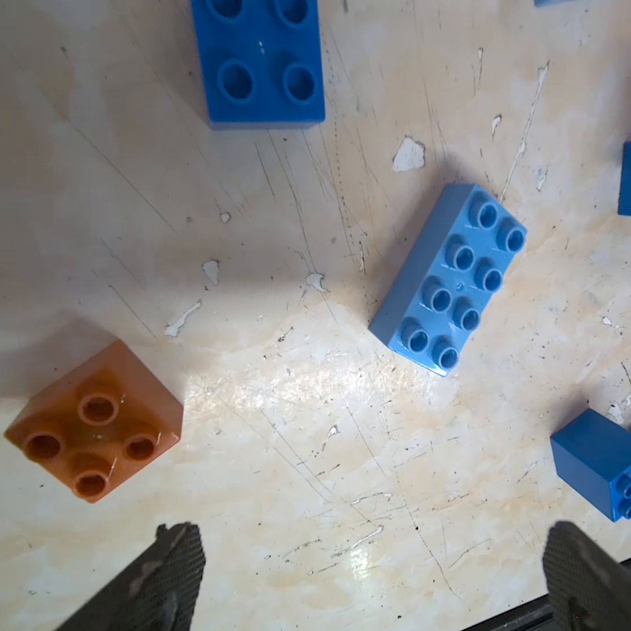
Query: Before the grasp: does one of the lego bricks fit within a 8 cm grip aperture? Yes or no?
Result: Yes
